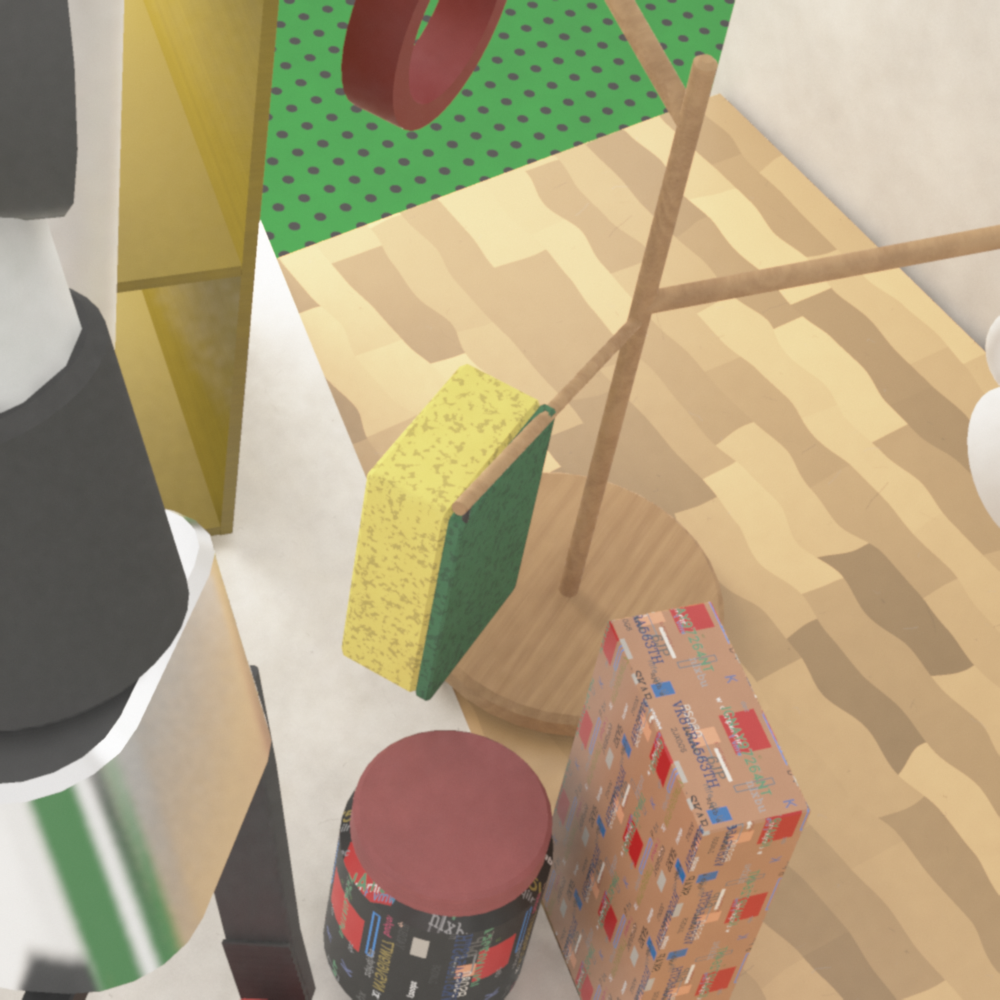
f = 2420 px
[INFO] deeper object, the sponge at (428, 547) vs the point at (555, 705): The point at (555, 705)
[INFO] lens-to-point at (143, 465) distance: 483 millimetres
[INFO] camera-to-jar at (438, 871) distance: 860 millimetres
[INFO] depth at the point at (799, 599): 1095 millimetres
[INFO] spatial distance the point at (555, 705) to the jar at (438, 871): 171 millimetres
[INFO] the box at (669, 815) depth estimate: 821 millimetres
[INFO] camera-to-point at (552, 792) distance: 1008 millimetres
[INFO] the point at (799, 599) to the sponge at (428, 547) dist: 302 millimetres
